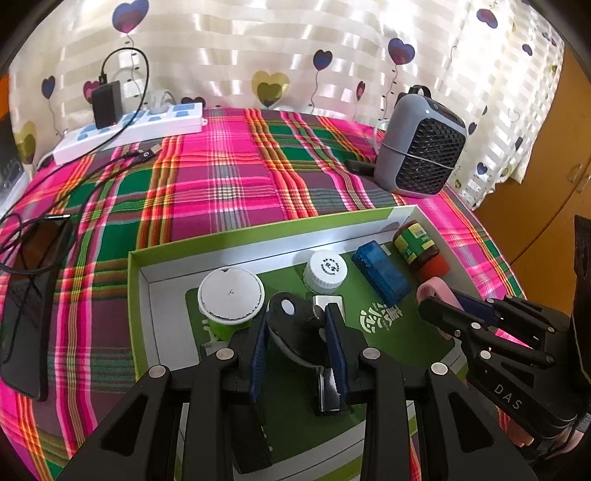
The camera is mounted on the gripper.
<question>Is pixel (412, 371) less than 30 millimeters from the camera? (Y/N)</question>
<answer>N</answer>
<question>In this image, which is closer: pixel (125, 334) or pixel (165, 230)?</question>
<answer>pixel (125, 334)</answer>
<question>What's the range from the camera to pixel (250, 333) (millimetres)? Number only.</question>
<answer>88</answer>
